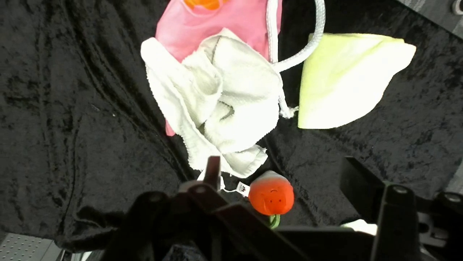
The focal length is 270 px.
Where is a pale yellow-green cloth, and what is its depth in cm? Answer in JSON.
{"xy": [354, 62], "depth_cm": 43.9}
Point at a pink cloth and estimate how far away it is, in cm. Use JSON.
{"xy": [185, 27], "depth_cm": 35.0}
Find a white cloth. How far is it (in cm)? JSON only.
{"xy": [216, 91], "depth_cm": 35.4}
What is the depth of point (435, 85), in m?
0.510
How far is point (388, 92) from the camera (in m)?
0.497
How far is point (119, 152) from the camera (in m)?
0.442
